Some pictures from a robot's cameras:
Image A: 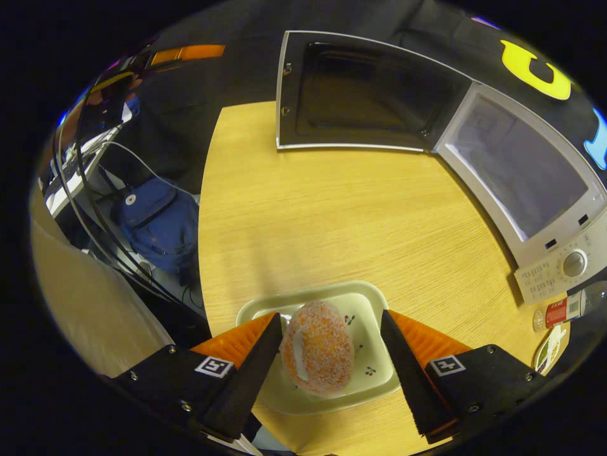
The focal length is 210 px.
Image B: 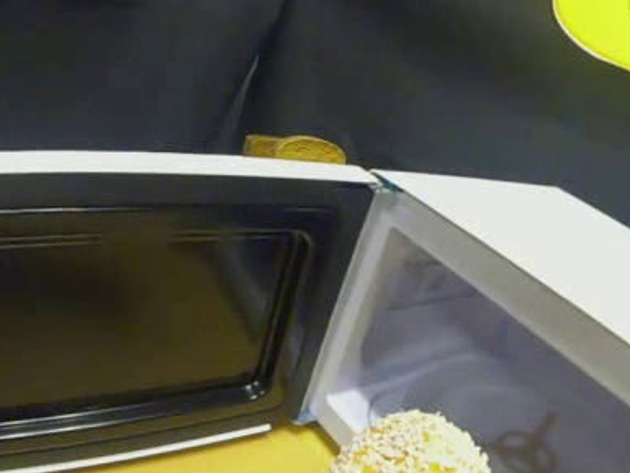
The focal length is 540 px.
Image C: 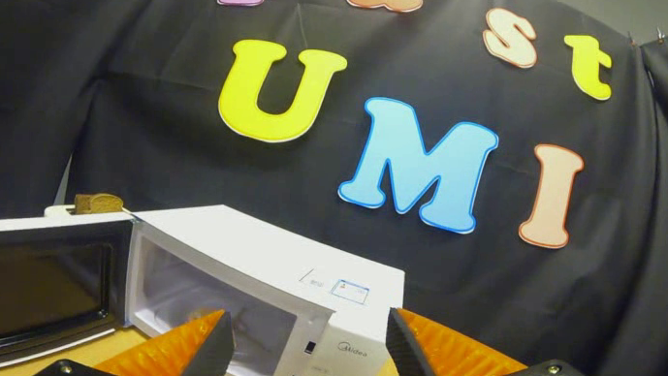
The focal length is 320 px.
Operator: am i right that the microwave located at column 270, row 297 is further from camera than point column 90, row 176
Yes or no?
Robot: No.
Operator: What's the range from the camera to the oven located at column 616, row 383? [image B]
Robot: The oven located at column 616, row 383 sits about 8.0 inches away.
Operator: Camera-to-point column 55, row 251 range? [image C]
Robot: It's roughly 11.1 inches from the lens.
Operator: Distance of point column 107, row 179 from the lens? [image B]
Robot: Roughly 9.9 inches.
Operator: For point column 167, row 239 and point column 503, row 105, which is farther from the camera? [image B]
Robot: My answer is point column 503, row 105.
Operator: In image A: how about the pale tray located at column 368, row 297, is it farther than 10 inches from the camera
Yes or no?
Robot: No.
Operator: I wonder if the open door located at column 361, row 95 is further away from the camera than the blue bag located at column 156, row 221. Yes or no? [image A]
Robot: No.
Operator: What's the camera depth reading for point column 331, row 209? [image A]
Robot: Looks like 10.7 inches.
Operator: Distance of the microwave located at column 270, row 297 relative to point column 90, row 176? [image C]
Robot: Looks like 36.5 inches.
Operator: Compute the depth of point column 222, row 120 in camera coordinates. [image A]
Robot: 16.8 inches from the camera.
